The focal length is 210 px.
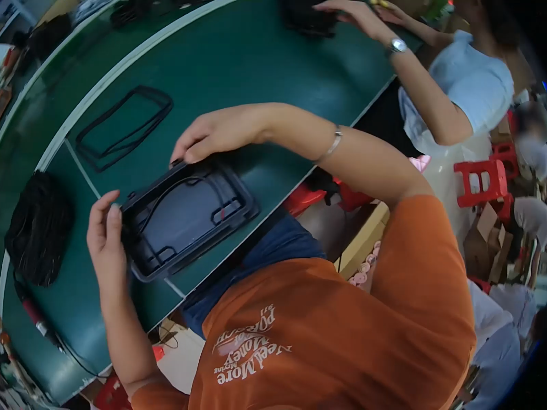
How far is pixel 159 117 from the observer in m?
0.280

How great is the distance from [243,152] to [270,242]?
0.789 ft

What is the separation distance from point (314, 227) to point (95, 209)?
3.227 ft

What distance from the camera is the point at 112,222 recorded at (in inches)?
7.94

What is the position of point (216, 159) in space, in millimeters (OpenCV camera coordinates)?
(-73, -60, 259)

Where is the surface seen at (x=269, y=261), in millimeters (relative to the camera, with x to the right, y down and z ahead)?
(-6, 127, 464)

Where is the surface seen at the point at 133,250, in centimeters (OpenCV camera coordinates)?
(-18.8, 6.3, 23.5)

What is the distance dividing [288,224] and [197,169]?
300 millimetres

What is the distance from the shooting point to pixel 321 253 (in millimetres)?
515

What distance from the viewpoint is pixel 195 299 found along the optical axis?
0.450 meters

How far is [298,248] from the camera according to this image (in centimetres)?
48.4

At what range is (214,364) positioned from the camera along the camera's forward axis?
207mm

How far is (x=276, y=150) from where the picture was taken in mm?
310

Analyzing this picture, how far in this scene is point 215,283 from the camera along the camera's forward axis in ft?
1.510

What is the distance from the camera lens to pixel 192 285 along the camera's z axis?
0.285m
